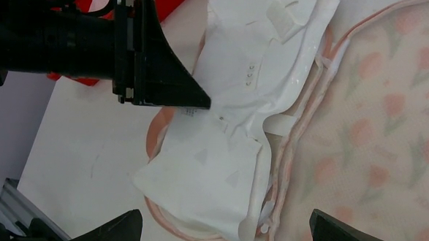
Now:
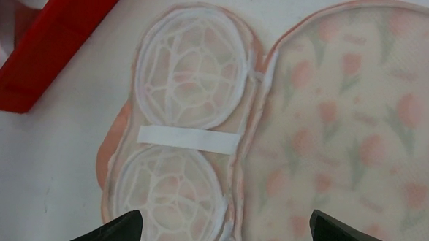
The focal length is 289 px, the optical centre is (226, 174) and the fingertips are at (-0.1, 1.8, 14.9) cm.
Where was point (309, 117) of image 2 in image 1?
[372, 108]
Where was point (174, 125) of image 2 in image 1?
[230, 103]
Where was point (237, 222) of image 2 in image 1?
[277, 204]
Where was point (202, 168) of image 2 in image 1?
[251, 145]
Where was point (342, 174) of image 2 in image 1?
[400, 169]
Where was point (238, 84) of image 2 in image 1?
[304, 67]
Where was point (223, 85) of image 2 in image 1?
[288, 66]
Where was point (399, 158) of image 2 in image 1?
out of view
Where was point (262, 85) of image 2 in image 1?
[328, 71]
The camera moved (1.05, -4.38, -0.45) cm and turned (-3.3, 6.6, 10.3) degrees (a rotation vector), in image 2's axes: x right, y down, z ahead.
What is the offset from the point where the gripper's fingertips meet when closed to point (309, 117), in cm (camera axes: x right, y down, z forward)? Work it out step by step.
Same point in image 1: (372, 108)
Lens distortion: small
With the camera's turn undone = (372, 108) rotated by (3.3, -6.6, -10.3) degrees = (320, 72)
Parallax in y = 72 − 117 = -45 px
Pixels from centre = 72 − 174 = -102 px
Depth = (focal length × move down − pixels from centre × move ahead) / parallax = (289 × (-4.38) − (-102) × (-0.45)) / (-45) = (-1265.82 − 45.9) / (-45) = -1311.72 / (-45) = 29.1 cm
Right of the camera = (x − centre x) × depth / focal length = (309 − 226) × 29.1 / 289 = 8.4 cm
Down from the camera = (y − centre y) × depth / focal length = (117 − 174) × 29.1 / 289 = -5.7 cm
From the fingertips = (right, down, depth) − fingertips = (8.4, -5.7, 29.1) − (-0.1, 1.8, 14.9) = (8.5, -7.5, 14.2) cm
Between the fingers? no
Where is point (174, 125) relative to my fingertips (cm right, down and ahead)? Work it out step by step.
Same point in image 1: (230, 103)
Lens distortion: small
With the camera's turn undone = (230, 103) rotated by (3.3, -6.6, -10.3) degrees = (182, 88)
Parallax in y = 88 − 125 = -37 px
Pixels from centre = 88 − 174 = -86 px
Depth = (focal length × move down − pixels from centre × move ahead) / parallax = (289 × (-4.38) − (-86) × (-0.45)) / (-37) = (-1265.82 − 38.7) / (-37) = -1304.52 / (-37) = 35.3 cm
Right of the camera = (x − centre x) × depth / focal length = (174 − 226) × 35.3 / 289 = -6.4 cm
Down from the camera = (y − centre y) × depth / focal length = (125 − 174) × 35.3 / 289 = -6.0 cm
From the fingertips = (right, down, depth) − fingertips = (-6.4, -6.0, 35.3) − (-0.1, 1.8, 14.9) = (-6.3, -7.8, 20.4) cm
Between the fingers? no
